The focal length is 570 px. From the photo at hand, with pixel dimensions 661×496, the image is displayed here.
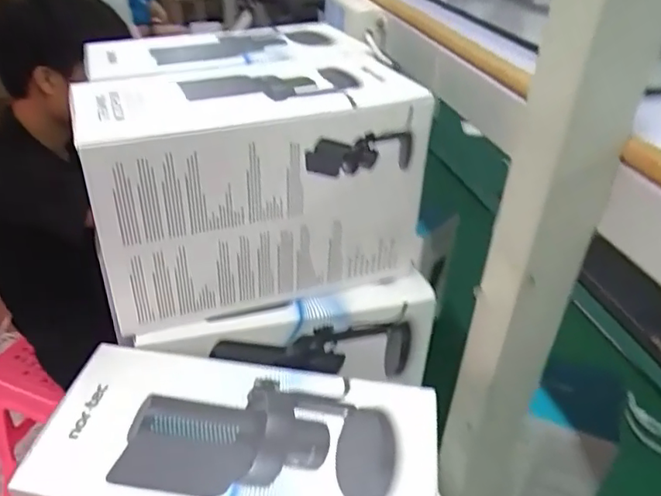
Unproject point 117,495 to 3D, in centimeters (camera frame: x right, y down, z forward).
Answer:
(-11.7, 13.5, 30.1)

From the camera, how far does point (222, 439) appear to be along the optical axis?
332 millimetres

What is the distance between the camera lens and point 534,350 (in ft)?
1.263

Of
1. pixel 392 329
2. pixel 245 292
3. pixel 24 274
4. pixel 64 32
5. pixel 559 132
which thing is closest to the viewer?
pixel 559 132

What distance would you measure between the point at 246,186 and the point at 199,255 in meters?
0.063

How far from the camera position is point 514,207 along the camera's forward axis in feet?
1.143

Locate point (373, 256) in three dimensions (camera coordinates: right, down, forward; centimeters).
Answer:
(3.1, 0.7, 43.7)

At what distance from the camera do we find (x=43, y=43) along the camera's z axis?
1.061 meters

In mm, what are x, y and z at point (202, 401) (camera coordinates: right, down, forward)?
(-82, 98, 356)

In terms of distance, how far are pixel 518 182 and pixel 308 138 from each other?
0.418ft

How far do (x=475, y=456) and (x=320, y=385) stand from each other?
0.150 meters

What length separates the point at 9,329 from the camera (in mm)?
2076

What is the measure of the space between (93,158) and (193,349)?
15.3cm

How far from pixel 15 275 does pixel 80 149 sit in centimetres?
112.2

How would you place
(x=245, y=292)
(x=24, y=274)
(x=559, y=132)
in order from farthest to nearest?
(x=24, y=274) → (x=245, y=292) → (x=559, y=132)

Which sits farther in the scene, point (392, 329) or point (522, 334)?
point (392, 329)

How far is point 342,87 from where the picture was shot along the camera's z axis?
1.316 ft

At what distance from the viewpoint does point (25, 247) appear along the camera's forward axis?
4.063 ft

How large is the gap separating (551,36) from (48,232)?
1.182 meters

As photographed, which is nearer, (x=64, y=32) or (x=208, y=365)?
(x=208, y=365)

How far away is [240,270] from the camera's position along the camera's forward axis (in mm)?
409

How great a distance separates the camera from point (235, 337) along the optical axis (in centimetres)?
41.8

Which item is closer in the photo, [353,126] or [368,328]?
[353,126]
